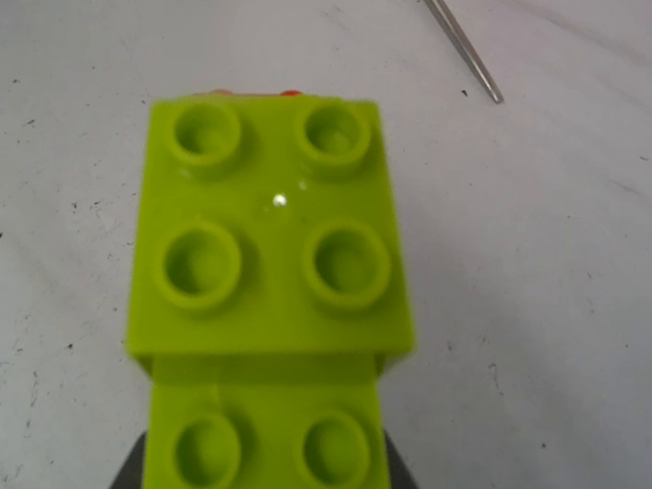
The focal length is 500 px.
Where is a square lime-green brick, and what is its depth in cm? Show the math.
Location: (267, 265)
Opposite edges: (137, 232), (398, 233)
Span in the image = sqrt((398 - 137)^2 + (233 - 232)^2) = 261 px
True span ≈ 3.4 cm
Depth = focal length * true span / span in the image = 500 * 3.4 / 261 = 6.5 cm
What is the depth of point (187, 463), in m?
0.07
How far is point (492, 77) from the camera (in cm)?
25.3
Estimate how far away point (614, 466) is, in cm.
17.4
